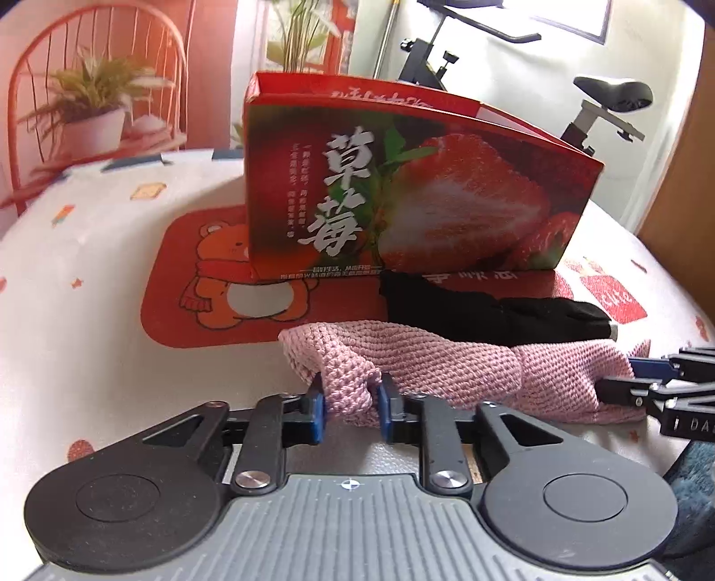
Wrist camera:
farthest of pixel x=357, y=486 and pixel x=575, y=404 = Pixel x=575, y=404
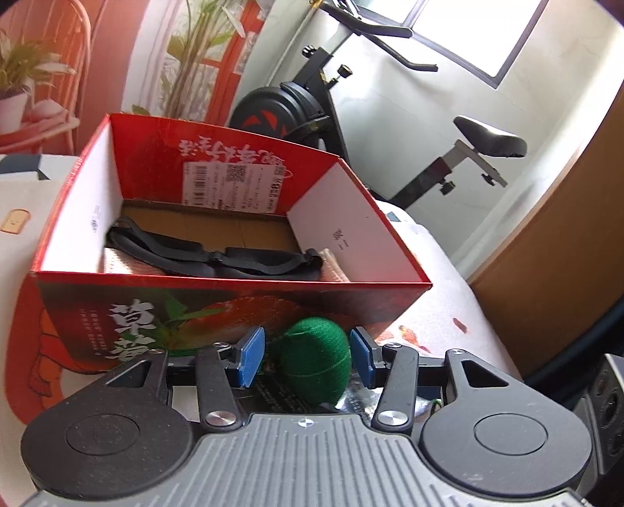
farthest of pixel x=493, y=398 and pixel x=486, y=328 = Pixel x=486, y=328
